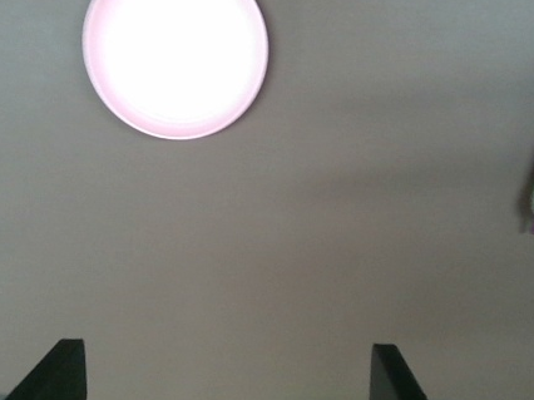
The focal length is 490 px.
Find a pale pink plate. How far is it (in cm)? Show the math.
Pixel: (173, 26)
Edges: (83, 45), (267, 45)
Size in the image = 267 - 83 = 184 px
True size: about 19.9 cm
Distance from the camera = focal length * true size / size in the image = 490 * 19.9 / 184 = 53.0 cm
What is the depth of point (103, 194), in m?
0.59
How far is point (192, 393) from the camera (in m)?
0.67
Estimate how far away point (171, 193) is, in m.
0.60
